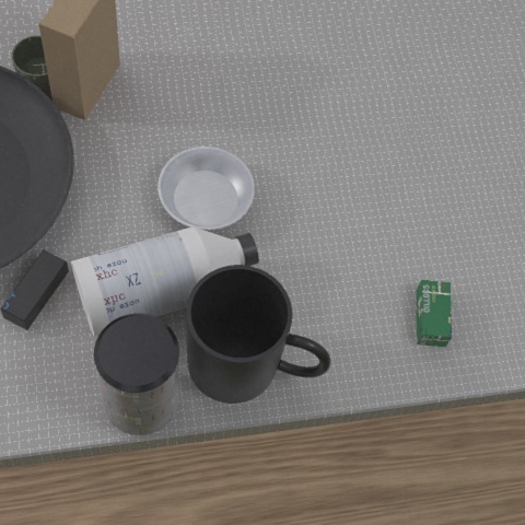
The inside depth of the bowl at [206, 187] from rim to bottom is 2 cm.
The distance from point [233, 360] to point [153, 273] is 12 cm.
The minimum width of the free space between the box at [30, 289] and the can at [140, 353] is 9 cm.
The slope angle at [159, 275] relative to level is 23 deg.
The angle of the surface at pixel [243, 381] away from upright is 1 deg.
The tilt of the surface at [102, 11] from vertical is 0 deg.
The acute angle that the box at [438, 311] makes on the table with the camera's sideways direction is 86 deg.
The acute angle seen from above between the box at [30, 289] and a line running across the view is 63 deg.
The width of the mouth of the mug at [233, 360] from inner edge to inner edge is 8 cm.
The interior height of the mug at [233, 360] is 10 cm.
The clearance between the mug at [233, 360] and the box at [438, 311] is 11 cm.
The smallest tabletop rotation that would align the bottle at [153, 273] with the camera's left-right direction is 21 deg.
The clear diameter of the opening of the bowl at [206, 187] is 9 cm.
